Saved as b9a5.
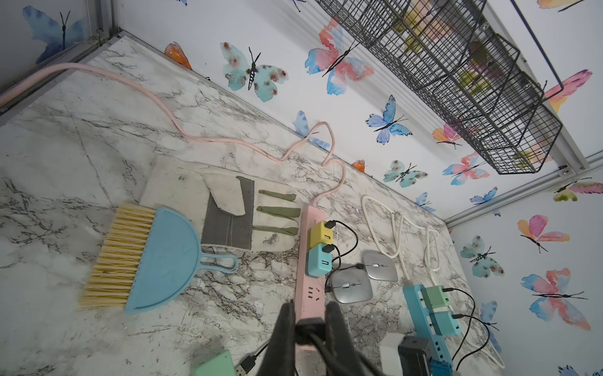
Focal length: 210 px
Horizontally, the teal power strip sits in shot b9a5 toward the right.
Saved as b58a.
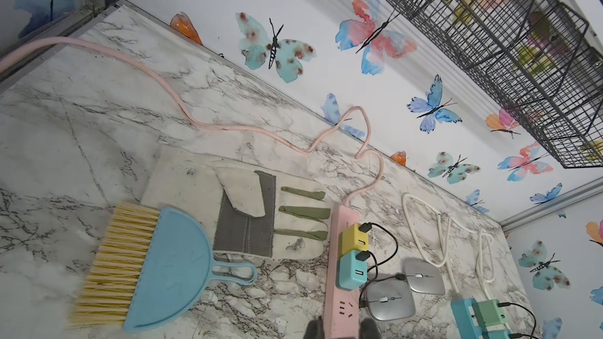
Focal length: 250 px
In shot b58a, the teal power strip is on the right.
